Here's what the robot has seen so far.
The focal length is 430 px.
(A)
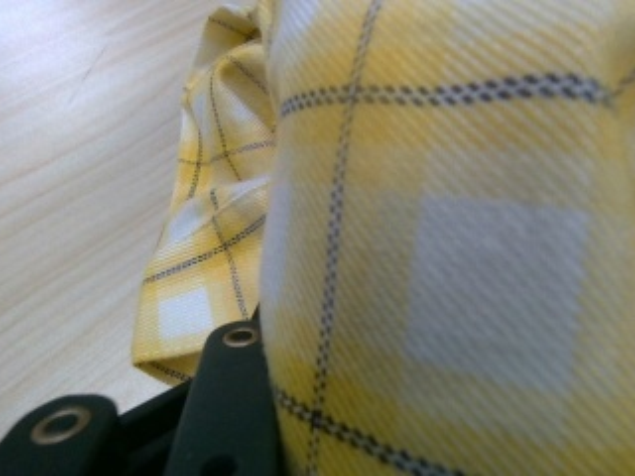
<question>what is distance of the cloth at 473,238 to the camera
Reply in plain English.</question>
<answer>In camera coordinates, the cloth at 473,238 has a depth of 2 inches.</answer>
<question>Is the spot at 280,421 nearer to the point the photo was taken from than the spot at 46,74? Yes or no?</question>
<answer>yes</answer>
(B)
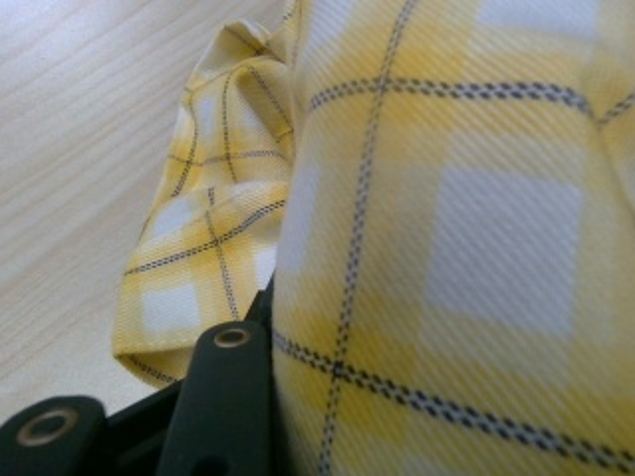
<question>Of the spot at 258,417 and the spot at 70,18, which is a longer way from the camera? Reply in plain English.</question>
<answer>Of the spot at 258,417 and the spot at 70,18, the more remote from the camera is the spot at 70,18.</answer>
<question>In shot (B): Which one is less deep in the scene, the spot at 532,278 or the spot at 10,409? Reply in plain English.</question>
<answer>Looking at the spot at 532,278 and the spot at 10,409, the camera sits closer to the spot at 532,278.</answer>
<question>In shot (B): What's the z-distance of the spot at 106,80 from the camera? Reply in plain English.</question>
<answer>The camera is separated from the spot at 106,80 by 7 inches.</answer>
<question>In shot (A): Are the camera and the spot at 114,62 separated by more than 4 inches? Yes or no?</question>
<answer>yes</answer>
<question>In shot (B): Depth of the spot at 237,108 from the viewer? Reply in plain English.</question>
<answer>The spot at 237,108 is at a depth of 5 inches.</answer>
